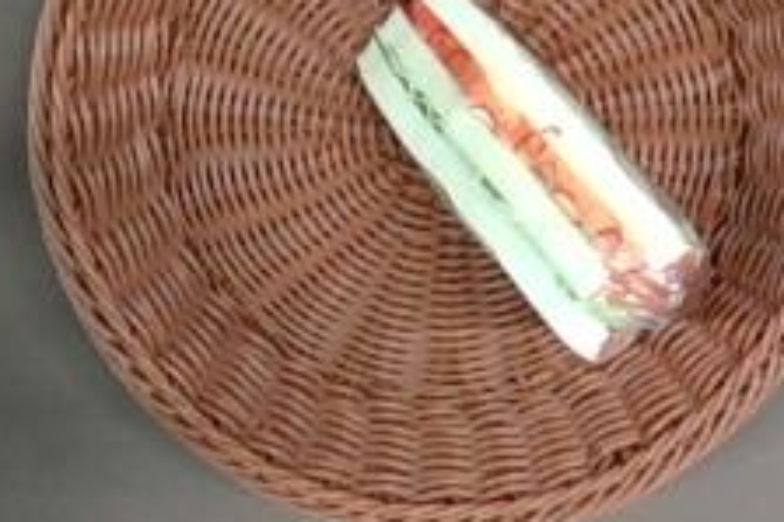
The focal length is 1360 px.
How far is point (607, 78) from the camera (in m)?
0.50
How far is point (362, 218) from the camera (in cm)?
52.0
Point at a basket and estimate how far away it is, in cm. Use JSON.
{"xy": [218, 239], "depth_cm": 52.7}
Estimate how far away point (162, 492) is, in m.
0.57
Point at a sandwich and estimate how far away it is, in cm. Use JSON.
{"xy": [530, 166], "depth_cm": 43.2}
